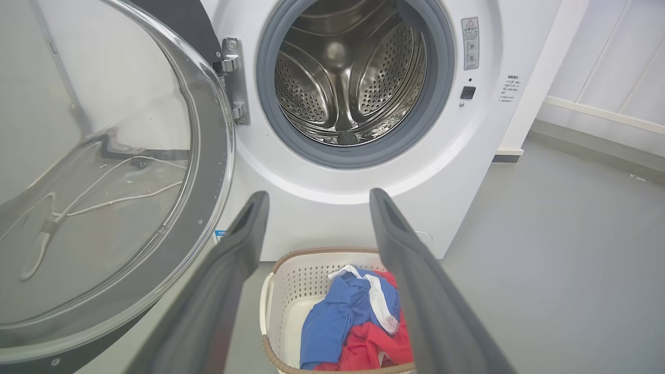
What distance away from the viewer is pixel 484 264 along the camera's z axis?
74.4 cm

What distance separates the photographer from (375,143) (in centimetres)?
53.9

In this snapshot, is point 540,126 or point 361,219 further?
point 540,126

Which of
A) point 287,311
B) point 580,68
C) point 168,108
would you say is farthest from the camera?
point 580,68

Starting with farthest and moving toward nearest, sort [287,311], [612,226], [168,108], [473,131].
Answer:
[612,226] > [287,311] > [473,131] > [168,108]

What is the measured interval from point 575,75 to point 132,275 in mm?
2216

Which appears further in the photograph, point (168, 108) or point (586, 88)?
point (586, 88)

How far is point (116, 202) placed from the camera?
0.268 metres

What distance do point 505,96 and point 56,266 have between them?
0.643 m

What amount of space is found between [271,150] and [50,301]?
14.25 inches

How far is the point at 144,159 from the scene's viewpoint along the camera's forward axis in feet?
0.940

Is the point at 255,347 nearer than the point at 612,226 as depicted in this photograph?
Yes

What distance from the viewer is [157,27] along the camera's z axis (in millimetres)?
221

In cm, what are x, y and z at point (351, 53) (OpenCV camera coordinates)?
(6.6, -38.1, 76.7)

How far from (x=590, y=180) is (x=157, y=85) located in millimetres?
1659

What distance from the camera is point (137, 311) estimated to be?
253 mm

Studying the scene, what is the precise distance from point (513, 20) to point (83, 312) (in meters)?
0.653

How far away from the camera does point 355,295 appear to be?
0.511 meters

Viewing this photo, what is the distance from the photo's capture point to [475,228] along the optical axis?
0.869 metres

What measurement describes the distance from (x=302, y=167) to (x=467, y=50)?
0.361 metres

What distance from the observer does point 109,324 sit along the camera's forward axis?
0.230 metres

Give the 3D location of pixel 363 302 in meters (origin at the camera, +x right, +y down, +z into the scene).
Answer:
(0.067, 0.240, 0.502)

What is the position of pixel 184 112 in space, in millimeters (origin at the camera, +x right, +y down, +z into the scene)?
(-173, -80, 305)
